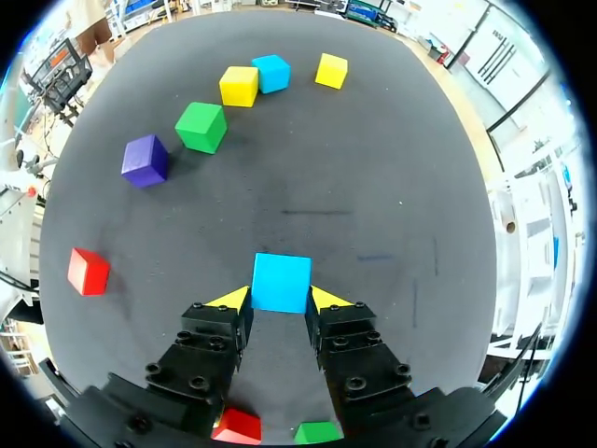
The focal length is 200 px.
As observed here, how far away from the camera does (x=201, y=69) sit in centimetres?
18.1

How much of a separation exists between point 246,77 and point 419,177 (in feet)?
0.645

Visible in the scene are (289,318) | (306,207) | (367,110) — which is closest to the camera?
(289,318)

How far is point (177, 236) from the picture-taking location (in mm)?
133

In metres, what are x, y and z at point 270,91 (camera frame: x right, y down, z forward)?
(-0.016, -0.129, 0.173)

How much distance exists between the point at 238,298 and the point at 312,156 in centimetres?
12.5

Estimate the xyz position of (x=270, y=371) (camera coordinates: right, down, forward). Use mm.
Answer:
(-12, 115, 114)

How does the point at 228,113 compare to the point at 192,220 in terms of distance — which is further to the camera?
the point at 228,113

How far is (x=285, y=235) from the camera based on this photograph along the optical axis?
0.142 metres

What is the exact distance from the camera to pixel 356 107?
0.184 metres

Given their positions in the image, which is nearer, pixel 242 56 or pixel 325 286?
pixel 325 286

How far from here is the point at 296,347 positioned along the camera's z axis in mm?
121

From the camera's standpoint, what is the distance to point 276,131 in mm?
164

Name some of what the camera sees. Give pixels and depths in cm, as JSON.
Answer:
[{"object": "light blue plastic cube", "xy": [281, 279], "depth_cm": 10.0}]

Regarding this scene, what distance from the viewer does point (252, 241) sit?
0.453 feet

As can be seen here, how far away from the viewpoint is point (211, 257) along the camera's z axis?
0.132m

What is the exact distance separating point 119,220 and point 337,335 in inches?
7.22

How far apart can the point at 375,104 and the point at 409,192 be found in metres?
0.116
